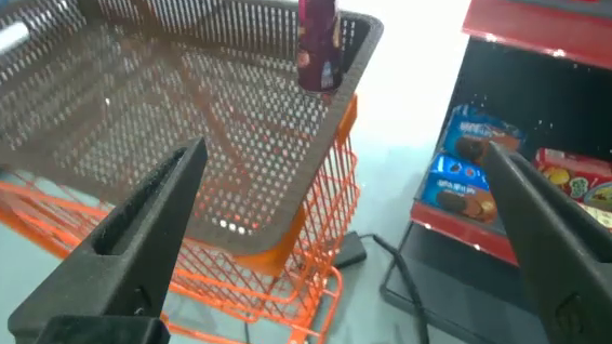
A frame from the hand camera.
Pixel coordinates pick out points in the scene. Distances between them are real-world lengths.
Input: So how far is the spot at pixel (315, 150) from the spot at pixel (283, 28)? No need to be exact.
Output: Around 0.27 metres, point to point.
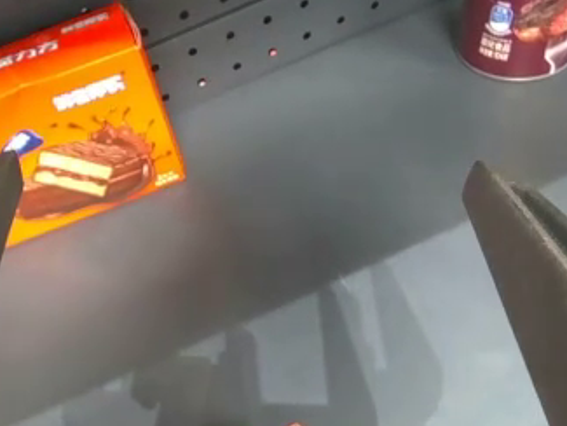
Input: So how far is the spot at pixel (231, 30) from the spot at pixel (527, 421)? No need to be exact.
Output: Around 0.26 metres, point to point.
